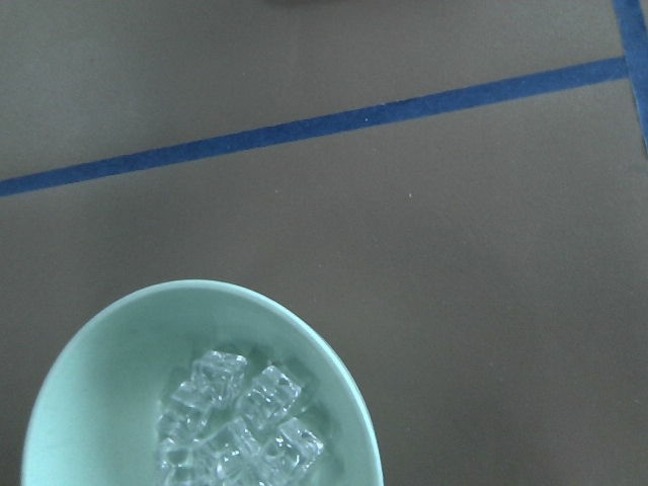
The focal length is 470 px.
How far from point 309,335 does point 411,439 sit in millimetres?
66

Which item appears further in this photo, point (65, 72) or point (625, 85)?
point (65, 72)

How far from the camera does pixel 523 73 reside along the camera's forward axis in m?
0.203

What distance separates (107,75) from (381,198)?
0.172 meters

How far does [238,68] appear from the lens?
0.241m

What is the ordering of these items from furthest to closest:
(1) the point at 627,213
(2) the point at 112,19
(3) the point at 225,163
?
1. (2) the point at 112,19
2. (3) the point at 225,163
3. (1) the point at 627,213

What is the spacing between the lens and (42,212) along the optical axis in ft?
0.857

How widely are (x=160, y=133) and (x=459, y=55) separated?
0.155 meters

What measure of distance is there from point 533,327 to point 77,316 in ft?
0.727

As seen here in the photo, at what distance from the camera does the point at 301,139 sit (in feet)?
0.743

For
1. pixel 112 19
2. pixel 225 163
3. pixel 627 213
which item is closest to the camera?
pixel 627 213

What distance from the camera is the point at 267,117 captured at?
9.16 inches

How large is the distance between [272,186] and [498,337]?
122mm

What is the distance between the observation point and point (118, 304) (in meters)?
0.174

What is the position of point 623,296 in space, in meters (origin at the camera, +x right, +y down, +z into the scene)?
(0.116, 0.021, 0.182)

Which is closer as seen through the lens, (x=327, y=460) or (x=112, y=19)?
(x=327, y=460)

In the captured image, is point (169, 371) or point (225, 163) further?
point (225, 163)

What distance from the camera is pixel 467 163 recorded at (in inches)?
8.05

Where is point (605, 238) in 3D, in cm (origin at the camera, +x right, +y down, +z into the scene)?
(11.2, -0.1, 18.7)

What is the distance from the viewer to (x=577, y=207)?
0.626 ft

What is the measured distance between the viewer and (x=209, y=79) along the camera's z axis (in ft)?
0.802

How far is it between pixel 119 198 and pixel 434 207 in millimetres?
163

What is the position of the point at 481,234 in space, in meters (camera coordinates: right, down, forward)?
(0.066, -0.003, 0.199)
